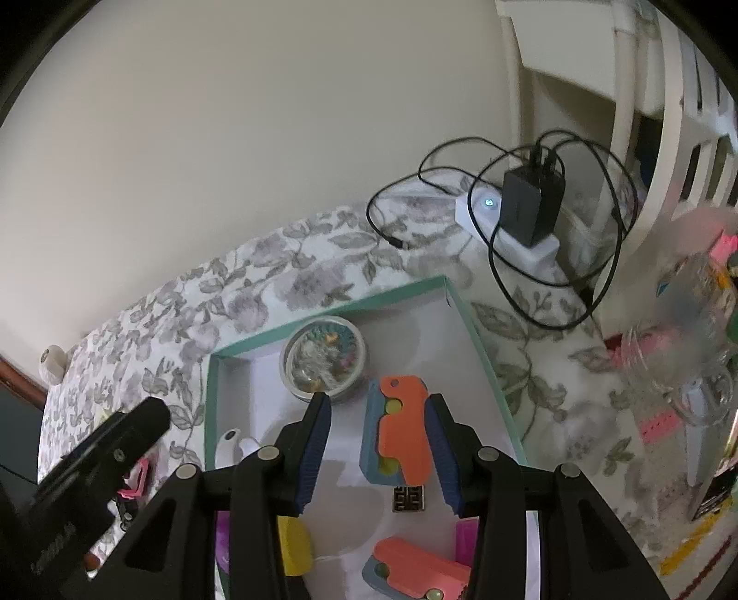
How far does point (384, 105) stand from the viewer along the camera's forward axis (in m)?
0.294

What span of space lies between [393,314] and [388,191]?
207 mm

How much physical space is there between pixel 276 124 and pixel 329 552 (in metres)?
0.459

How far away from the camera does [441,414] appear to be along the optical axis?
0.097 metres

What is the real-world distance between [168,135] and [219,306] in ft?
0.869

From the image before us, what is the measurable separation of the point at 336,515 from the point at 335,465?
0.127 feet

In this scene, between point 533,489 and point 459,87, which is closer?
point 533,489

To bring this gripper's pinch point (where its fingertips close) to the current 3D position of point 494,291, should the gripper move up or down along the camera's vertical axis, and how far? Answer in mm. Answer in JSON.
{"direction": "up", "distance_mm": 67}

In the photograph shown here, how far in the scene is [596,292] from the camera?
198 millimetres

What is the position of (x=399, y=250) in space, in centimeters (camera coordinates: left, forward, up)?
(-2.7, 29.3, 7.9)

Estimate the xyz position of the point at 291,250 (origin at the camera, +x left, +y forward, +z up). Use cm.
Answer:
(10.4, 34.2, 9.4)

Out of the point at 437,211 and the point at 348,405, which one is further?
the point at 437,211

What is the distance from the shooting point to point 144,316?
377 millimetres

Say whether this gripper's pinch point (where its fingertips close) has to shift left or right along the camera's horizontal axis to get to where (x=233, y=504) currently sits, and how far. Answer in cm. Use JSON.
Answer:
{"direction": "left", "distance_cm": 3.7}

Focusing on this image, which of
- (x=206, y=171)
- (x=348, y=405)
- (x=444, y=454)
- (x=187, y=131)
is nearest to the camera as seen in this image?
(x=444, y=454)

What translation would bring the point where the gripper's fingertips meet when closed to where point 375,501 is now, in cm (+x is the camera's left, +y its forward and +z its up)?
(0.0, 4.3, -8.6)

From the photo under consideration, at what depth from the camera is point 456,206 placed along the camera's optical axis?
28.0cm

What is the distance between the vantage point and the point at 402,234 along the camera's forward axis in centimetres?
30.7

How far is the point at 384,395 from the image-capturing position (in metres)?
0.176

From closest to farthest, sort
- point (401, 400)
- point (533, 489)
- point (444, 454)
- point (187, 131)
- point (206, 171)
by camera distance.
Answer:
point (533, 489) → point (444, 454) → point (401, 400) → point (187, 131) → point (206, 171)

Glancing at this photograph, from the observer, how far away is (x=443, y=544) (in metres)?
0.144

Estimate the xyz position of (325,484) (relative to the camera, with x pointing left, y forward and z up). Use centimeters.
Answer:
(3.6, 18.6, -11.8)

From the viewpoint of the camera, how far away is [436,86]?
272 millimetres

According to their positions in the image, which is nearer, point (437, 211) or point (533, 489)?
point (533, 489)

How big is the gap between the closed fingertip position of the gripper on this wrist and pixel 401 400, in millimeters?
46

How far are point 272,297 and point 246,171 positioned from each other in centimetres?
20.2

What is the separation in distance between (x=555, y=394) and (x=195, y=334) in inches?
15.22
